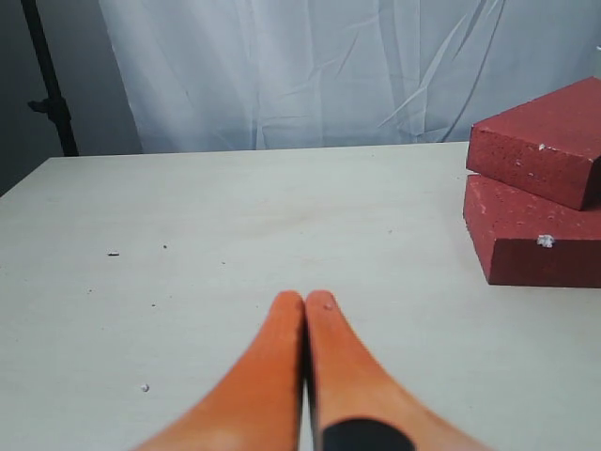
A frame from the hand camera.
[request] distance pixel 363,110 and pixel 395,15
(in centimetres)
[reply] 13.8 centimetres
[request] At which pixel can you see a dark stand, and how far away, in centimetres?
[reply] 47,85, 70.9 centimetres
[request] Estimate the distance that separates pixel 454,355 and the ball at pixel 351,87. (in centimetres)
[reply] I can't answer that: there isn't a ball in the photo.
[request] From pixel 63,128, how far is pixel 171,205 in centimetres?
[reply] 30.8 centimetres
